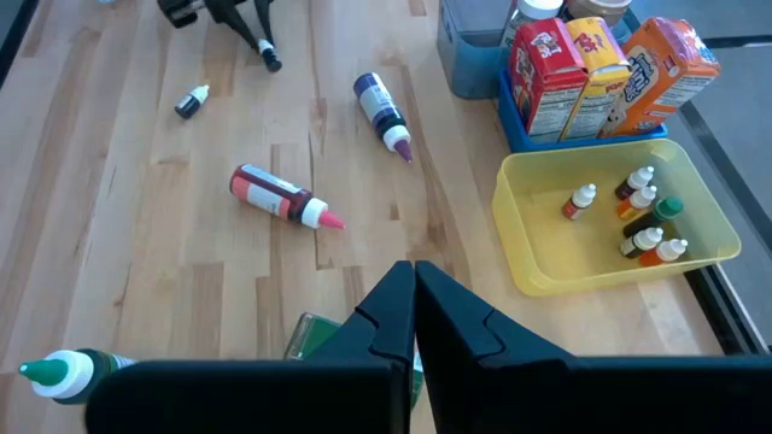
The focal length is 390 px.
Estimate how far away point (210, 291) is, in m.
0.36
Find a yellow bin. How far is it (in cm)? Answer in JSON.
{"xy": [563, 257], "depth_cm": 38.7}
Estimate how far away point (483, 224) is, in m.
0.40
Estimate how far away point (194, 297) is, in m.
0.36
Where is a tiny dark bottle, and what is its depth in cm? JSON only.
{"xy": [191, 103], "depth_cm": 44.4}
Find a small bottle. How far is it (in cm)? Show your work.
Position in the image: (287, 200)
Edges: (232, 176), (344, 227)
Apparent span = sqrt((344 - 232)^2 + (227 - 176)^2) = 123 px
True span ≈ 11.9 cm
Depth = focal length * true span / apparent span = 390 * 11.9 / 123 = 37.7 cm
